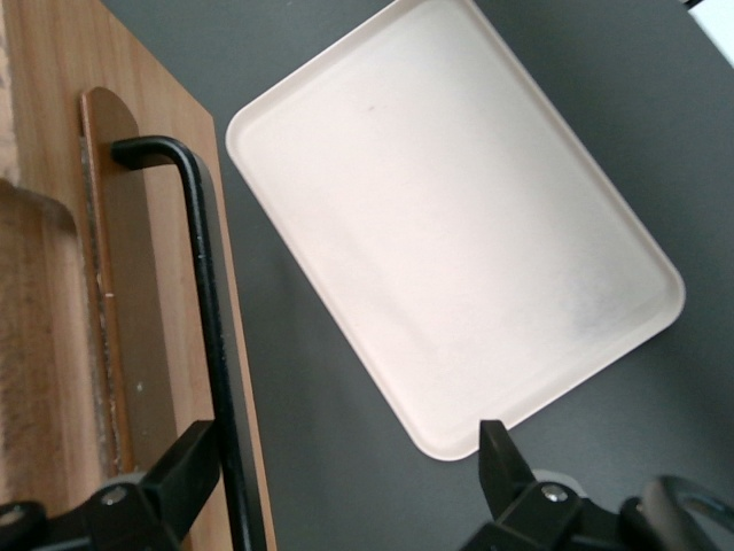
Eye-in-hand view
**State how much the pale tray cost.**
The photo can't show its price.

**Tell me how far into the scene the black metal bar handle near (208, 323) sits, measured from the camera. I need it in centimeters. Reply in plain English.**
It's roughly 14.8 centimeters from the lens.

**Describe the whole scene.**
A pale, rectangular tray with rounded corners lies at an angle on a dark grey surface. To the left is a wooden piece with a black bar handle mounted on a brown backing plate. Black gripper parts reach in along the bottom edge.

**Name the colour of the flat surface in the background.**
Dark grey.

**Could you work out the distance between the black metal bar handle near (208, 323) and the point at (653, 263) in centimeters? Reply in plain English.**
Estimated: 39.2 centimeters.

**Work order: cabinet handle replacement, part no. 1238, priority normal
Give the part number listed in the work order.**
1238

